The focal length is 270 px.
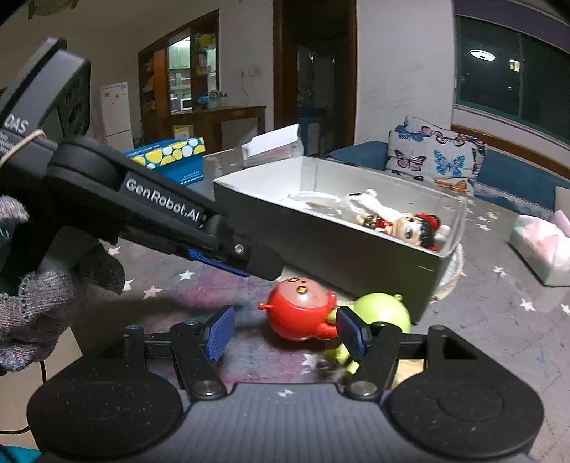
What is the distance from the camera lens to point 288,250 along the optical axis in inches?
10.98

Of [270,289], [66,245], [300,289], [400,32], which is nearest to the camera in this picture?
[66,245]

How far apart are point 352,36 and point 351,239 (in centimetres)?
223.5

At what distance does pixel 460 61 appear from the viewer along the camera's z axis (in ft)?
5.30

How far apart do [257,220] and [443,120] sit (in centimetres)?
198.3

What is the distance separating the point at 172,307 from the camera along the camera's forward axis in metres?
0.23

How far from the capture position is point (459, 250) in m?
0.31

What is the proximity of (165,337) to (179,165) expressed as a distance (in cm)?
49.4

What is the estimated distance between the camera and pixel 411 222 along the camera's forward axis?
0.26 metres

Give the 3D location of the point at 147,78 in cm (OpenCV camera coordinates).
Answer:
(-233.6, -285.4, 334.3)

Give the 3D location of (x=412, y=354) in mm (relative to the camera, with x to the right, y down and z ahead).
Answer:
(46, 39, 83)

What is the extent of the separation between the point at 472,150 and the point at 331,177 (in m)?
1.46

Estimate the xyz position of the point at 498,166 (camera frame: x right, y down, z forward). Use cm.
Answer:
(143.7, -54.7, 129.4)

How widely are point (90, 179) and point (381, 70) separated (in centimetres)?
223.0

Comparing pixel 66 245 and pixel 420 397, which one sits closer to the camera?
pixel 420 397

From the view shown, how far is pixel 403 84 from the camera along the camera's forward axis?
5.249ft

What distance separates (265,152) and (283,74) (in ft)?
7.21

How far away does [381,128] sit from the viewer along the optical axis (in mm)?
1882

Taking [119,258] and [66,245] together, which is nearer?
[66,245]

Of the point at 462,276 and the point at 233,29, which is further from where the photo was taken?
the point at 233,29

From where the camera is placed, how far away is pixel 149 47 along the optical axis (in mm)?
2990

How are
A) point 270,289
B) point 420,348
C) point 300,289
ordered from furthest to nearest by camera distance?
point 270,289 → point 300,289 → point 420,348

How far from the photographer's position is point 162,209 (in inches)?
3.82
